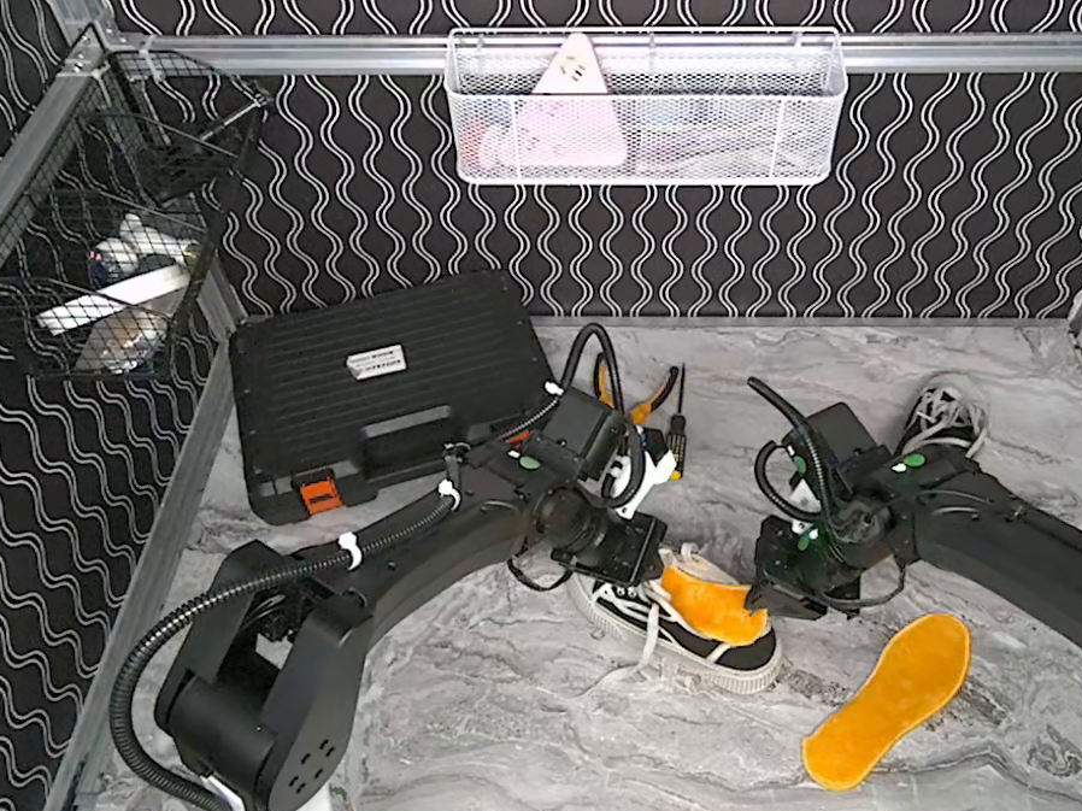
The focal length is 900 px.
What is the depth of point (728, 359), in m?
1.197
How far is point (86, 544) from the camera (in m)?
0.936
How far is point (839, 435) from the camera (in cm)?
72.5
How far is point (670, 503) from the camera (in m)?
1.046
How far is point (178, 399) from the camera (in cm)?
115.1
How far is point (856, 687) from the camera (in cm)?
91.0
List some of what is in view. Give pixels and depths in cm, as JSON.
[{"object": "pink triangular card", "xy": [550, 134], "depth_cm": 89.6}, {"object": "black plastic tool case", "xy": [331, 401], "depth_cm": 105.7}, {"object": "white items in black basket", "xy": [121, 327], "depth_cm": 83.9}]
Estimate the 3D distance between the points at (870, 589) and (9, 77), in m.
0.987
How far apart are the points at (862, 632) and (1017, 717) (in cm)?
16.5
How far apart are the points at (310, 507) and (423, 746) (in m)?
0.295
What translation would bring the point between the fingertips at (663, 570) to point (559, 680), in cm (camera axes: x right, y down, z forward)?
-10.4, 11.6, 2.8
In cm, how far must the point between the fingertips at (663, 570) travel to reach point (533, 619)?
16.6
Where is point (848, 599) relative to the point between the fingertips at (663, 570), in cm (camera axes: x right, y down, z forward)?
16.1, 1.1, -8.4
